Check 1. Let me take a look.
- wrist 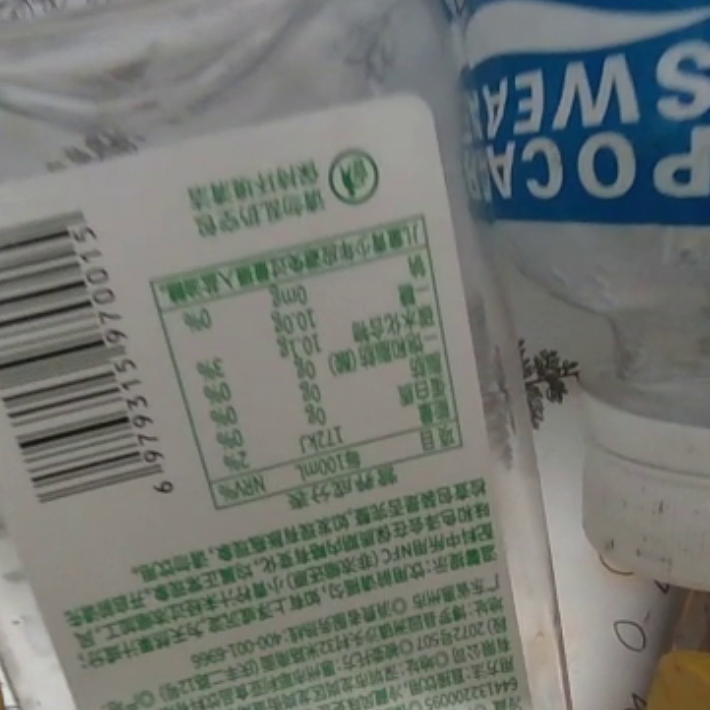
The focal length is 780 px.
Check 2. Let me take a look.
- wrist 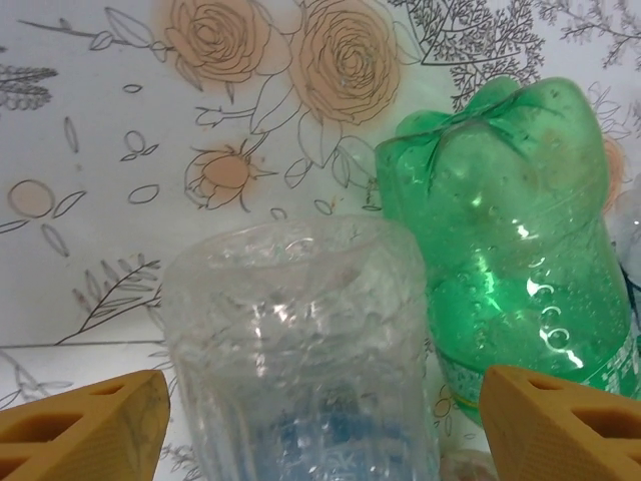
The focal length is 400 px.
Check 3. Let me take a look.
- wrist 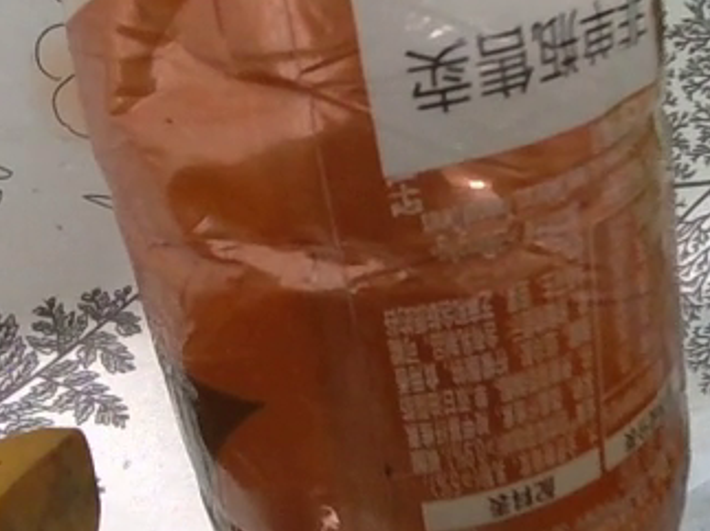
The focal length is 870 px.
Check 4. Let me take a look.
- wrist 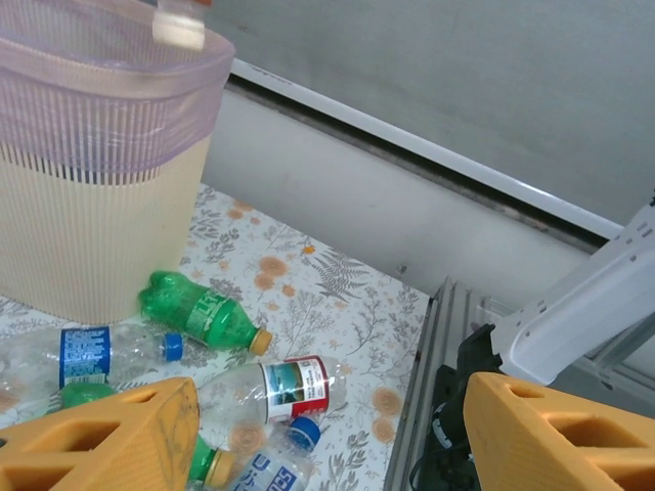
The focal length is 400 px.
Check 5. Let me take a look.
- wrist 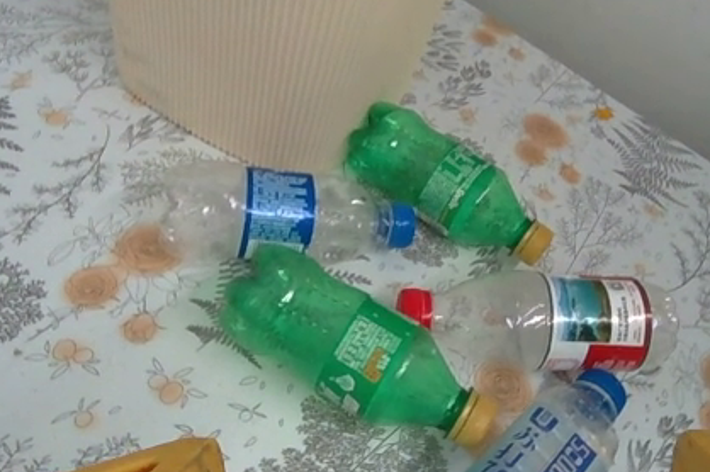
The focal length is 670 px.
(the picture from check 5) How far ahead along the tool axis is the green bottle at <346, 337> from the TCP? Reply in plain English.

Along the gripper's pointing direction, the green bottle at <346, 337> lies ahead of the fingertips by 218 mm.

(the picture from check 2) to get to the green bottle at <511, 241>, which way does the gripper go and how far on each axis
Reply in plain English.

In gripper coordinates, the offset from the fingertips to the green bottle at <511, 241> is 47 mm right, 29 mm up and 20 mm forward.

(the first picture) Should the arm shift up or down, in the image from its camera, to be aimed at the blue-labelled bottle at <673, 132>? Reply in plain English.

Judging by the wrist camera, the tool tip reaches alignment with the blue-labelled bottle at <673, 132> by moving up.

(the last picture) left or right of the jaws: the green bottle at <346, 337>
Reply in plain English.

To grasp the green bottle at <346, 337>, the jaws have to slide left.

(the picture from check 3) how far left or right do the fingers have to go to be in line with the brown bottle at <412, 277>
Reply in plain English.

To line the gripper up with the brown bottle at <412, 277>, it needs to move 1 mm left.

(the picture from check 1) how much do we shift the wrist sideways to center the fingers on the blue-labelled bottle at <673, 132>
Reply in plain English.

Measured sideways from the fingers, the position of the blue-labelled bottle at <673, 132> is 30 mm right.

